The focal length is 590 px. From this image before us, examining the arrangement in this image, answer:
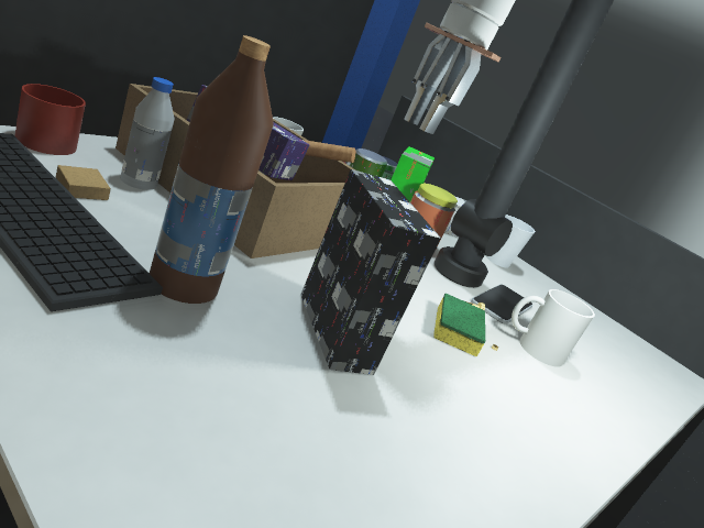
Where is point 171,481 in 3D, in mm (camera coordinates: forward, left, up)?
(486, 149, -178)

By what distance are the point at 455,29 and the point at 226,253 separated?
39.3cm

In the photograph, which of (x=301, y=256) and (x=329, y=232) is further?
(x=301, y=256)

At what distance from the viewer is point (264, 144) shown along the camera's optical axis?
665 mm

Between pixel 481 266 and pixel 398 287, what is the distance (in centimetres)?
49.6

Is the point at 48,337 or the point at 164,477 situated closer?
the point at 164,477

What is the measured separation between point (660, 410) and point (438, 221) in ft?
1.641

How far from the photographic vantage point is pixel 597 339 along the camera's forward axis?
1125mm

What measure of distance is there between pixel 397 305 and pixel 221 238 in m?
0.220

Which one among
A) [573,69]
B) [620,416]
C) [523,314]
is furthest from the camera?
[523,314]

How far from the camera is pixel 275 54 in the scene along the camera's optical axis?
5.066ft

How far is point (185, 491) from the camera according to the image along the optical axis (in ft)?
1.583

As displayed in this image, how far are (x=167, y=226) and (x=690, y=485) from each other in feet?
6.841

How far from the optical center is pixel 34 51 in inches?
45.85

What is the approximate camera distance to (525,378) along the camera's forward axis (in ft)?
2.869

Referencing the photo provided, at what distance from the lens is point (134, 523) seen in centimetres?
44.1

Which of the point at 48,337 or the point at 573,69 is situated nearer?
the point at 48,337

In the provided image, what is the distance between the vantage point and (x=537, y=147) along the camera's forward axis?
3.326ft

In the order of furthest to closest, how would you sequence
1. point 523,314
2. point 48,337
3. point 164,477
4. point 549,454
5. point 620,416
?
point 523,314, point 620,416, point 549,454, point 48,337, point 164,477

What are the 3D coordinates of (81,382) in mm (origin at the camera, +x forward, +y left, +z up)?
(543, 248, -109)

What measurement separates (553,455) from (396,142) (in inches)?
41.91

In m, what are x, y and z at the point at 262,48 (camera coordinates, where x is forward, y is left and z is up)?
(0.622, 0.094, 0.226)

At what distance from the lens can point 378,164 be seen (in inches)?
48.52
